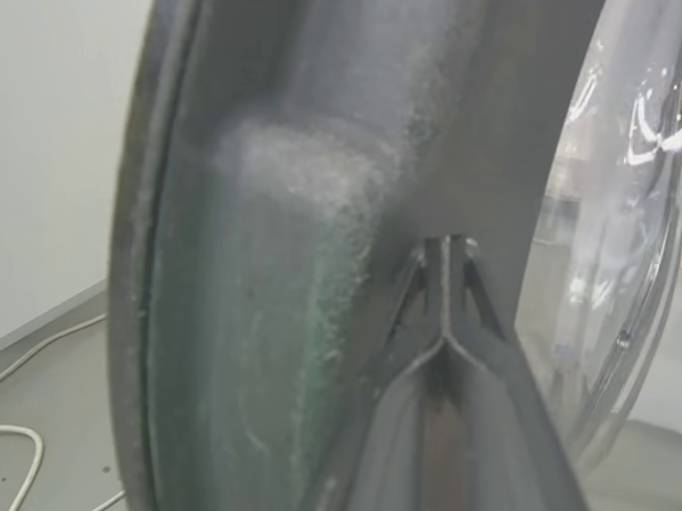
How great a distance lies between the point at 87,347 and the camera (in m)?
1.001

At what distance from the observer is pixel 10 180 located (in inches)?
35.11

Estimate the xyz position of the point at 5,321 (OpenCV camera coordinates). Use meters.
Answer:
(-0.503, 0.099, 0.973)

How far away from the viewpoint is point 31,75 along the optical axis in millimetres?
845

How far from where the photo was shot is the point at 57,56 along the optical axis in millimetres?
851

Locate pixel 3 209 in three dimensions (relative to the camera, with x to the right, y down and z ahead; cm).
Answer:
(-47.3, -6.7, 90.1)

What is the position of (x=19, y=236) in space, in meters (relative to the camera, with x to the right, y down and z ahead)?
(-0.464, -0.031, 0.929)

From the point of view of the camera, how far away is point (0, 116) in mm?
850

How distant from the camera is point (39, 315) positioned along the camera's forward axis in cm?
99.5

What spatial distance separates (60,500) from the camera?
76.3 centimetres

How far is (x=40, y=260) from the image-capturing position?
0.959 m

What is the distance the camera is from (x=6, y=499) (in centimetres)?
78.1
